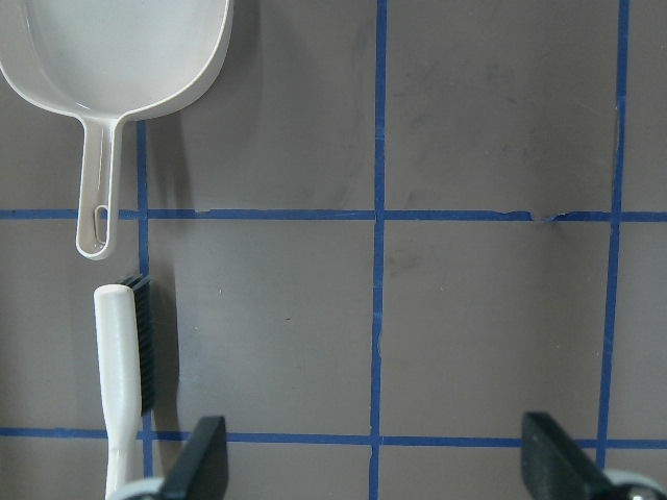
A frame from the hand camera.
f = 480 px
1. Quick check: the handle seen at [102, 134] wider than 0.6 in? (yes/no)
Yes
2. How far away from the viewer does the handle seen at [102, 134] sit?
The handle seen at [102, 134] sits 16.9 in from the camera.
3. how long the handle seen at [102, 134] in real life
The overall length of the handle seen at [102, 134] works out to 4.9 in.
